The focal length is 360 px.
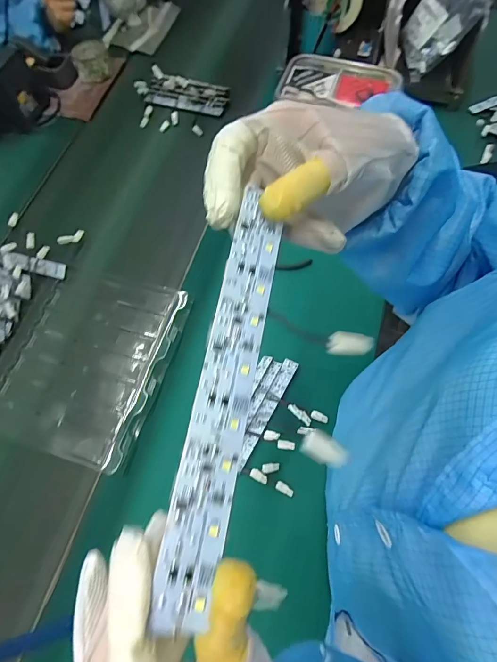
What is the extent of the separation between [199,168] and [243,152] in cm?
70.5

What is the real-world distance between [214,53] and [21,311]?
1.045m

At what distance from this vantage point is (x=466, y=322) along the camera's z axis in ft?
0.910

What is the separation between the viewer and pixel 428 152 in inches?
8.44

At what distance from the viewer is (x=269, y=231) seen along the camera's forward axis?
0.607 feet

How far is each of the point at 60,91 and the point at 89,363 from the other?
0.722 meters

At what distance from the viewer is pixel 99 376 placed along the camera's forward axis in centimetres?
60.6

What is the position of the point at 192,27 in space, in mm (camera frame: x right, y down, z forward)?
(-164, -890, 1054)

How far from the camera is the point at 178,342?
0.618m

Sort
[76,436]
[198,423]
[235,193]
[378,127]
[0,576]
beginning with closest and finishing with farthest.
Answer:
[198,423]
[235,193]
[378,127]
[76,436]
[0,576]

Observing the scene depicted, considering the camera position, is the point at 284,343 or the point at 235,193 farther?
the point at 284,343

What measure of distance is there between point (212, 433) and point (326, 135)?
16.1 cm

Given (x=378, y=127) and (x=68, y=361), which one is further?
(x=68, y=361)

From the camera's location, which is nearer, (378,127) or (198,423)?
(198,423)

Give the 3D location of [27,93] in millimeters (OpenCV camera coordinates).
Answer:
(-501, -540, 817)

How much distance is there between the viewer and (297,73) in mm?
762

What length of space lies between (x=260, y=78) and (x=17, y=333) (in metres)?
1.256

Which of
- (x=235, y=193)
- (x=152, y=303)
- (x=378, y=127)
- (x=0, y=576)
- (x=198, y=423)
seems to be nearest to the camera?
(x=198, y=423)

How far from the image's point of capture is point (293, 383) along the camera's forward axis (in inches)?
23.46

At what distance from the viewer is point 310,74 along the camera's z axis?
2.463ft

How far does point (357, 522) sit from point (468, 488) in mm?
171

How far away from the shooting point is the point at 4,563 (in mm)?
749

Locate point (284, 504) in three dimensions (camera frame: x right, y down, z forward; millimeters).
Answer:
(51, 250, 518)
